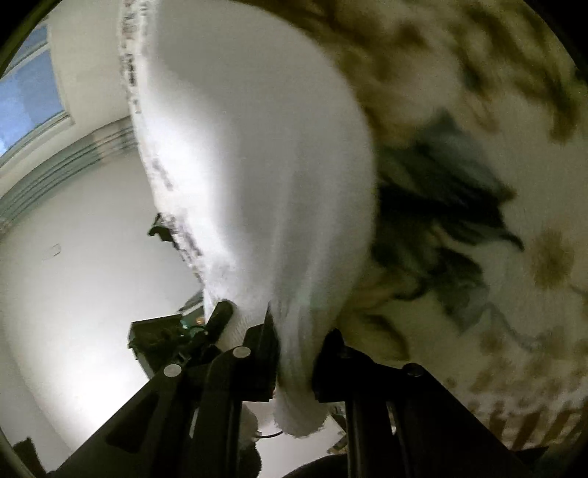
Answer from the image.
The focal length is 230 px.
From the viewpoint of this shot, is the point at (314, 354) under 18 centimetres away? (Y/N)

Y

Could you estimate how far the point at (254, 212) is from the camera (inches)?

5.3

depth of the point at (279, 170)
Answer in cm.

11.0

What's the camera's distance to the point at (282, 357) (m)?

0.083

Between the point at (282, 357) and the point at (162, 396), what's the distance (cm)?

4.8

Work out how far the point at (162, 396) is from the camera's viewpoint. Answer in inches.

2.0

